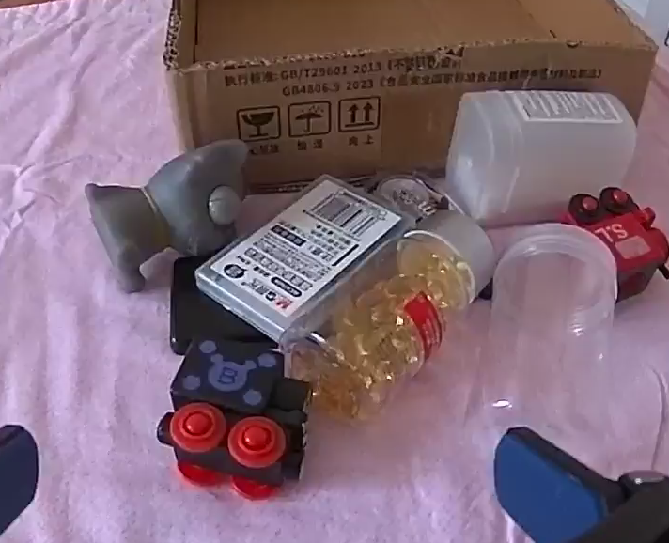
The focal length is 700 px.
| the spot at pixel (604, 20) depth | 377 mm |
| the dark flat case seen at (196, 318) distance from viewpoint | 292 mm |
| estimated depth of the spot at pixel (367, 237) | 309 mm |
| the spot at pixel (416, 291) camera distance | 266 mm |
| range to the spot at pixel (399, 173) | 361 mm |
